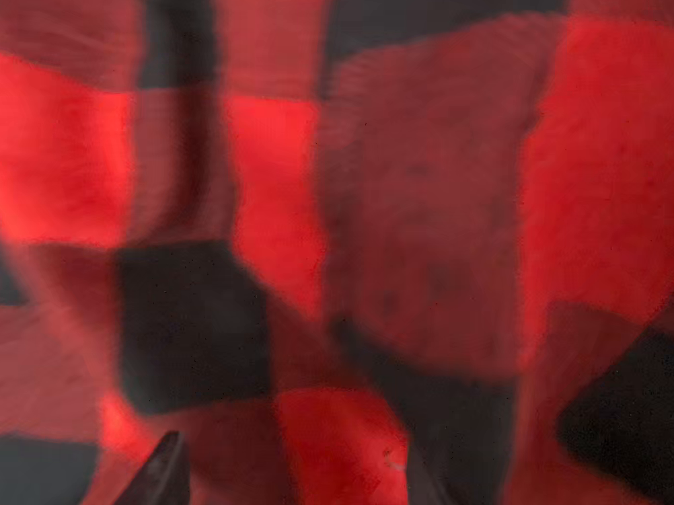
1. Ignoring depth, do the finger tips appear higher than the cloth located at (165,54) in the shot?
no
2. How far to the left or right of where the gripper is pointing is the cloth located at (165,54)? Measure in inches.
1.0 to the left
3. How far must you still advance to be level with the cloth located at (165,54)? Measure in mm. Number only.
36
